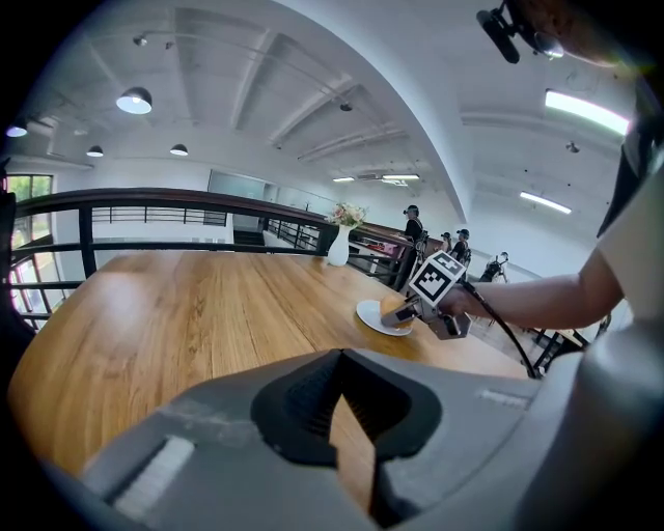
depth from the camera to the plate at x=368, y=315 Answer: approx. 0.38 m
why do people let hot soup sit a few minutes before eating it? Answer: so it cools down enough not to burn their mouth.
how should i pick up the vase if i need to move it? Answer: grip it gently around the body and keep it upright so it doesn't tip or break.
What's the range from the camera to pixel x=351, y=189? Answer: approx. 5.88 m
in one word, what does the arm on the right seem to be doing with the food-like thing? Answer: grasping
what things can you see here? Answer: a wooden table, a white vase of flowers, a white plate, grippers, a black railing, ceiling lamps and several people.
